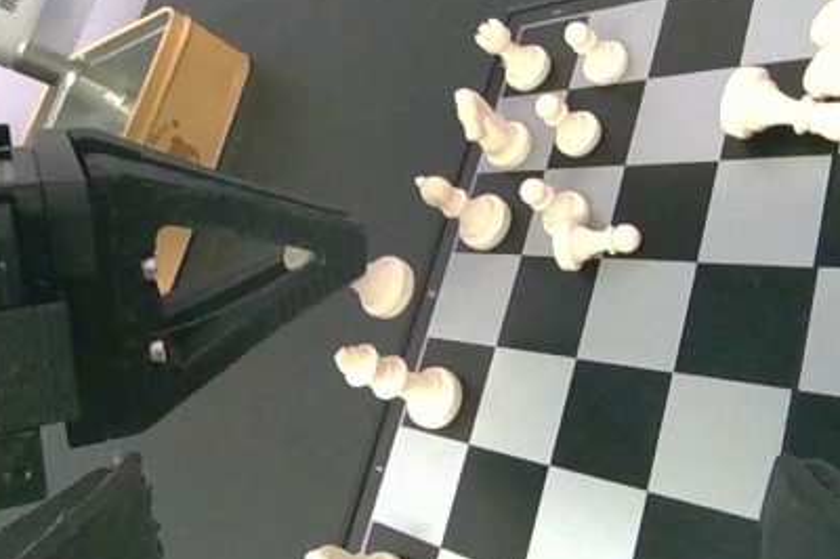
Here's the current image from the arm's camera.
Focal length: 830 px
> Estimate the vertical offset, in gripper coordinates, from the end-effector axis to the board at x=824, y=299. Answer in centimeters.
Down: 3.2 cm
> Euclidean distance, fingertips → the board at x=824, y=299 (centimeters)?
Approx. 13.9 cm
